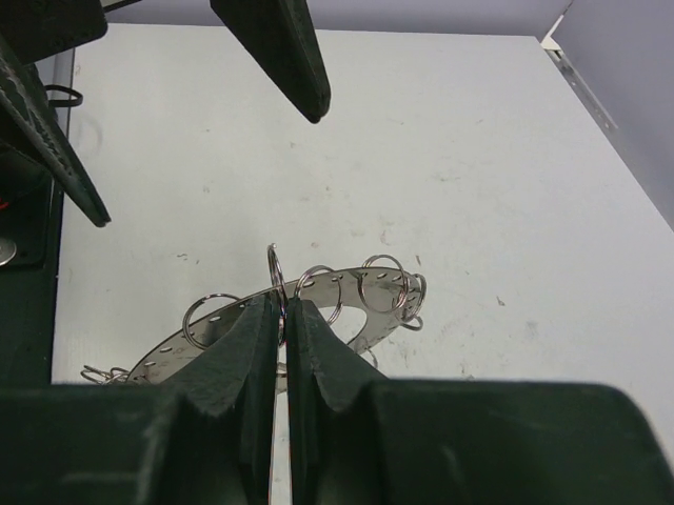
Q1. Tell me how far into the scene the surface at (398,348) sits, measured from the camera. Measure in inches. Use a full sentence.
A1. Measured from the camera, the surface at (398,348) is 16.8 in away.

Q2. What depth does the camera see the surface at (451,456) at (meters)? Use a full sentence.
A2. From the lens, the surface at (451,456) is about 0.032 m away.

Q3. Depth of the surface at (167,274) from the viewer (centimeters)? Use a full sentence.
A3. In this image, the depth of the surface at (167,274) is roughly 40.6 cm.

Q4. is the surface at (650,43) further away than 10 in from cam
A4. Yes.

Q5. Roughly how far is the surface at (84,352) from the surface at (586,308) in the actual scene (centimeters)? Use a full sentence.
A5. Going straight from the surface at (84,352) to the surface at (586,308) covers 49.2 cm.

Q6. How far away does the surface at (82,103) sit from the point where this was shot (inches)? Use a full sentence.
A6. Along the camera's viewing axis, the surface at (82,103) is 19.1 in out.

